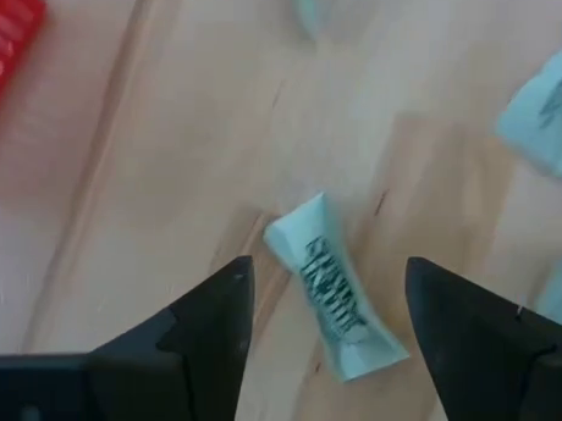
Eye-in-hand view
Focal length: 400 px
The packet seen at (363,348) lies ahead of the gripper tips, along the gripper axis, by 1.0 cm.
Relative to the jaws, the side-to-side position of the packet seen at (363,348) is 1.2 cm to the right.
To line up on the packet seen at (363,348), the camera view shows the gripper should go down.
